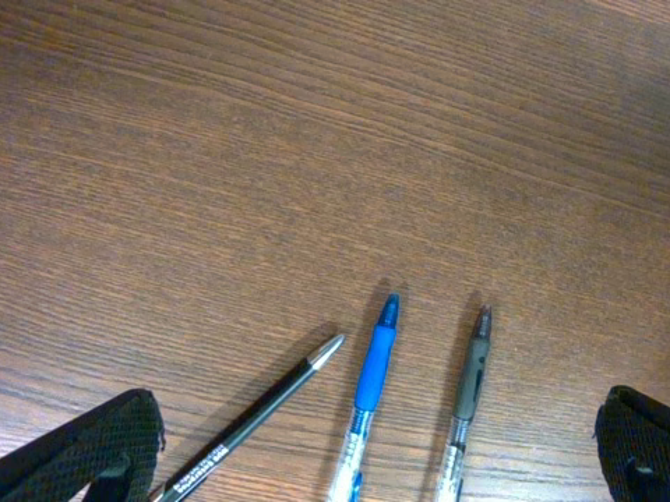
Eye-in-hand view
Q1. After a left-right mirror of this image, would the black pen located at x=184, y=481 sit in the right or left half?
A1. right

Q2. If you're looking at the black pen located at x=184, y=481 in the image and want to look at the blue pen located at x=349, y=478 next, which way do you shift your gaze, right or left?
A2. right

